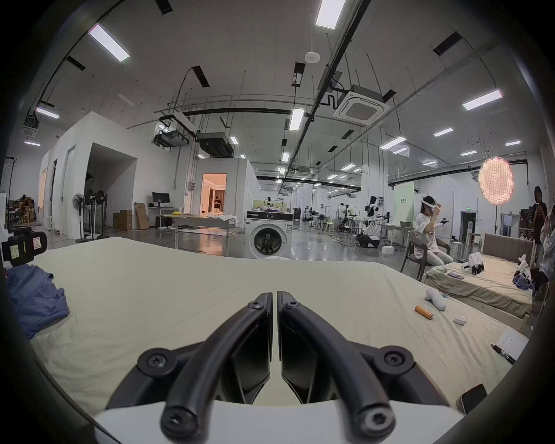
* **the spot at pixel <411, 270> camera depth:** 231.6 cm
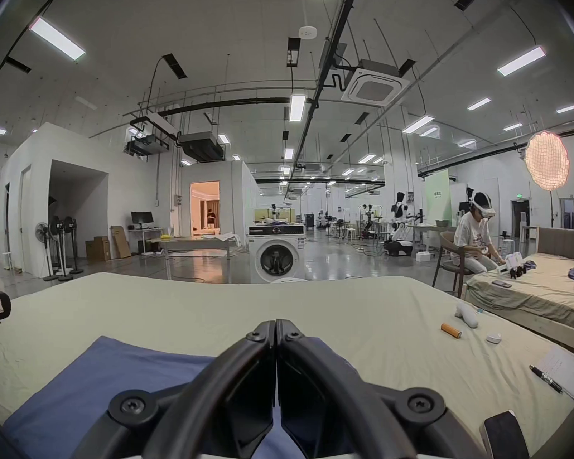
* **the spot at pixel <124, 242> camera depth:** 444.1 cm
